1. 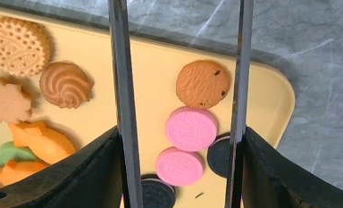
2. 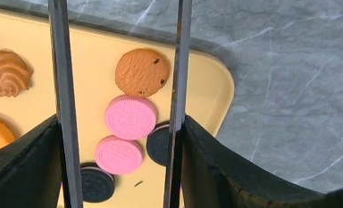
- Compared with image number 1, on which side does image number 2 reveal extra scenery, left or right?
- Right.
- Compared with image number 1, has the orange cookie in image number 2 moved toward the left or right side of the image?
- Left.
